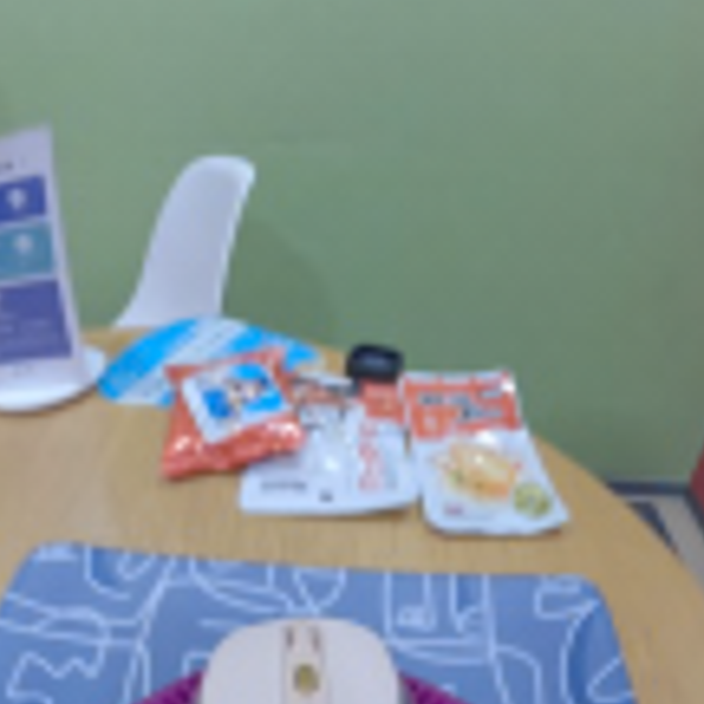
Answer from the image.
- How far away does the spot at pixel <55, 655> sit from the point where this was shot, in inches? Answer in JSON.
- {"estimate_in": 7.9}
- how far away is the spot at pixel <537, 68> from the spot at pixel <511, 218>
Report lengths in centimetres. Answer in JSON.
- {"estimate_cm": 33.5}
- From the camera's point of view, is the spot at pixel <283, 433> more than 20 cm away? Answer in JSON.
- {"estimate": true}
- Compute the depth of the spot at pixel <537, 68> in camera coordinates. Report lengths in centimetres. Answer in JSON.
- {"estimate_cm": 99.9}
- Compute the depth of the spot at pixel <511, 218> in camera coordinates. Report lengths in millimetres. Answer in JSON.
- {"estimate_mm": 1148}
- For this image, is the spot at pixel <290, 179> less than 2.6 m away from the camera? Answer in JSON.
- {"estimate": true}
